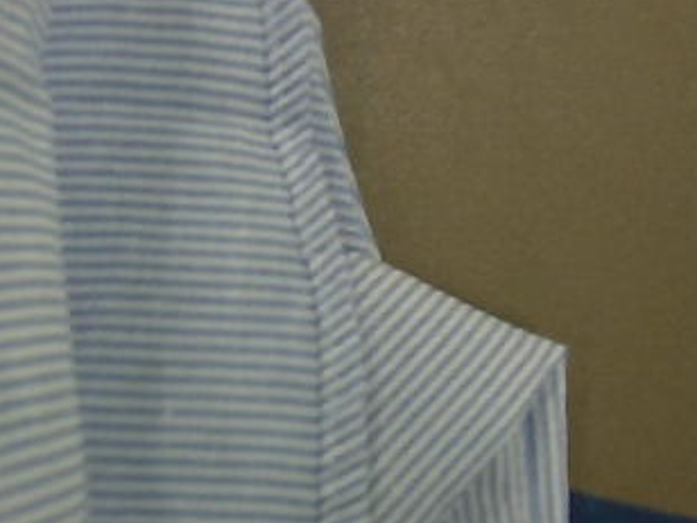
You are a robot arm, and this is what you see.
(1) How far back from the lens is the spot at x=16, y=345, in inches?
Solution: 6.1
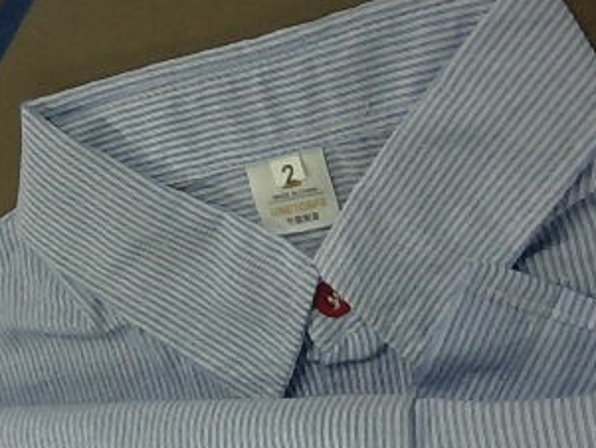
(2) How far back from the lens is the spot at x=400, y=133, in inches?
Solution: 10.5
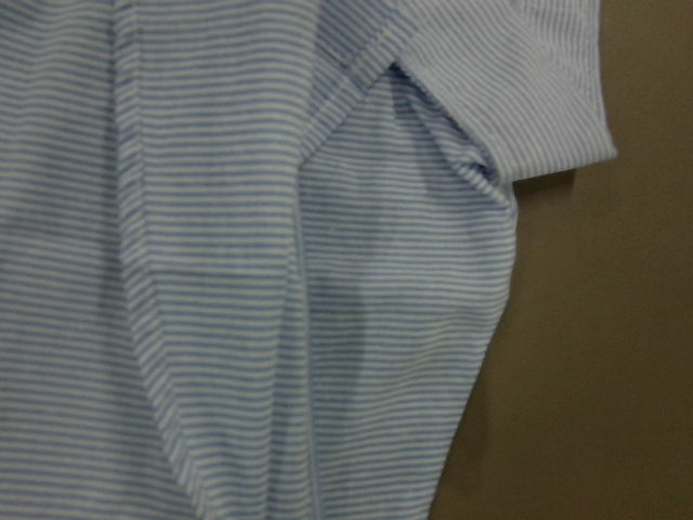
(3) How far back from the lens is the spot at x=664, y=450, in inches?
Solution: 7.5
